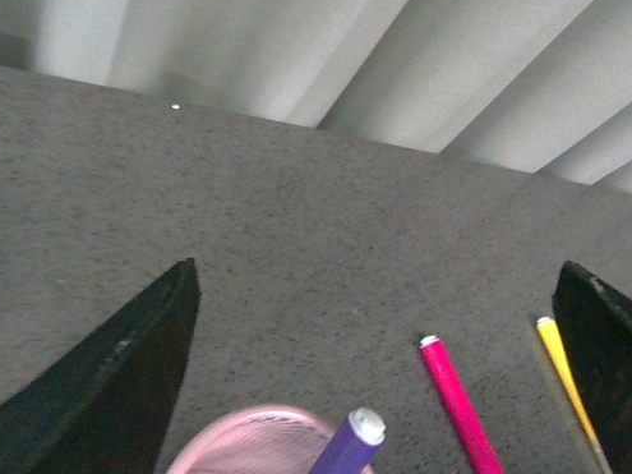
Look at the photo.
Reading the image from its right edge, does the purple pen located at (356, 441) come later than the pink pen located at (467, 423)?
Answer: yes
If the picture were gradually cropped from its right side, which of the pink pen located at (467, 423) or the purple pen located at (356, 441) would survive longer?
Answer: the purple pen
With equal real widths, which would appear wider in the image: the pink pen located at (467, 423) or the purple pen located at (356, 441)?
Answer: the purple pen
